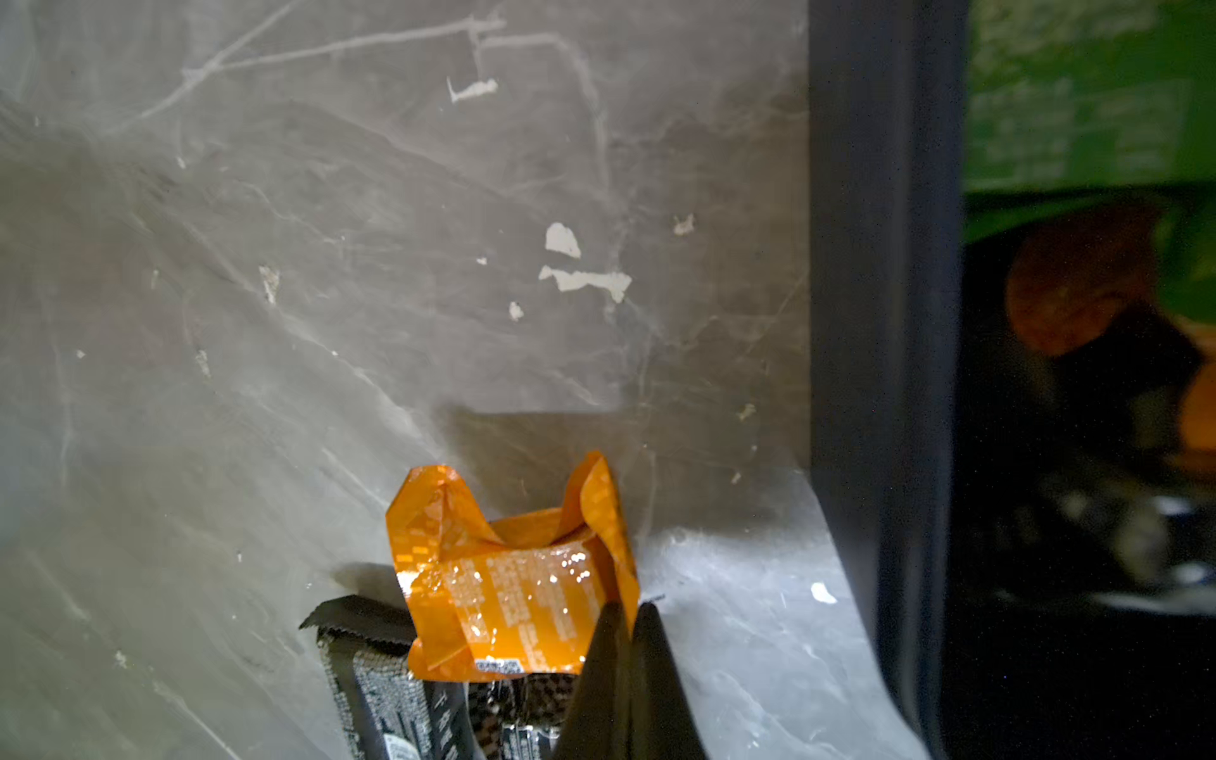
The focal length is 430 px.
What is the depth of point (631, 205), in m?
0.102
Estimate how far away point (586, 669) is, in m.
0.074
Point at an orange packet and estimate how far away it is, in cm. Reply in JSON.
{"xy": [508, 587], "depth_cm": 10.2}
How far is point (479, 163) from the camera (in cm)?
10.8
